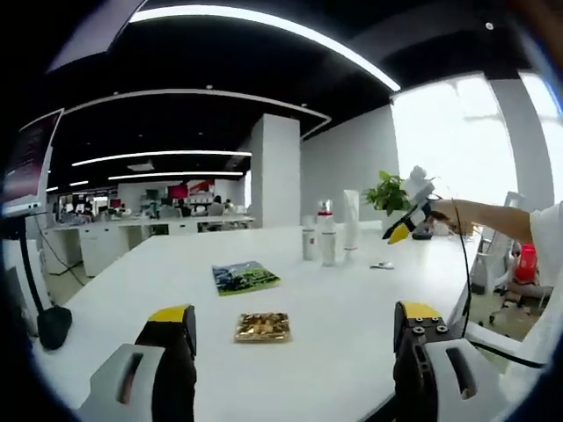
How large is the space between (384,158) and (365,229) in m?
1.800

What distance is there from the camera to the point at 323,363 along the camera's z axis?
0.459 feet

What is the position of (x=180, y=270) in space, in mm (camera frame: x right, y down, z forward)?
(-270, 119, 391)

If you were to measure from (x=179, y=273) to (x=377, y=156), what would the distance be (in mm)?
2864

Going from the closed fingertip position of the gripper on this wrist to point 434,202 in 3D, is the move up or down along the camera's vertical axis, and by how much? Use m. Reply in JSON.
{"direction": "up", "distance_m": 0.093}

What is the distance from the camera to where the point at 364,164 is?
2.720 metres

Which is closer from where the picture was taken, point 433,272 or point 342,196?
point 433,272

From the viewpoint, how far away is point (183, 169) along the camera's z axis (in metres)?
4.606

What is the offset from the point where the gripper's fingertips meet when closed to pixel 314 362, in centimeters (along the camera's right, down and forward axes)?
(2.6, 8.6, 1.8)

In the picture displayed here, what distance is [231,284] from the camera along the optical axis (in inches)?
13.09

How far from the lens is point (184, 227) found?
2.108 m

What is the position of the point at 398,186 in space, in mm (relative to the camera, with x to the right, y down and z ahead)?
(625, -203, 935)

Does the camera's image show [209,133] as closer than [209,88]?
No

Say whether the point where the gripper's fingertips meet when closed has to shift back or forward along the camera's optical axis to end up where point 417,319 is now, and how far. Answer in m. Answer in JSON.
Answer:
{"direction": "back", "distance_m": 0.053}

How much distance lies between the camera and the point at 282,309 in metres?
0.253

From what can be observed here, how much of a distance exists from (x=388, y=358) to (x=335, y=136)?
12.019 feet

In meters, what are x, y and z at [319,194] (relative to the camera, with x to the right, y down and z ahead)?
(0.594, -0.554, 3.754)

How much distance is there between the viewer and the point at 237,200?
5.196m

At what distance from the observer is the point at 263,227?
2960 millimetres

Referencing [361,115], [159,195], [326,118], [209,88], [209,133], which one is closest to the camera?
[209,88]

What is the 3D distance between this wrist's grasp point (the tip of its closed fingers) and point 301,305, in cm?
15.9

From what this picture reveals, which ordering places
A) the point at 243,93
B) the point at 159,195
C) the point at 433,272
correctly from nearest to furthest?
the point at 433,272 < the point at 243,93 < the point at 159,195

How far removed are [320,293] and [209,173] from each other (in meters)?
5.477

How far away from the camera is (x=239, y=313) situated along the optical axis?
236 millimetres

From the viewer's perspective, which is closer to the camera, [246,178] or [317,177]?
[317,177]

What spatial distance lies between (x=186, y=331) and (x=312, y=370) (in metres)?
0.125

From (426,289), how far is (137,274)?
618 mm
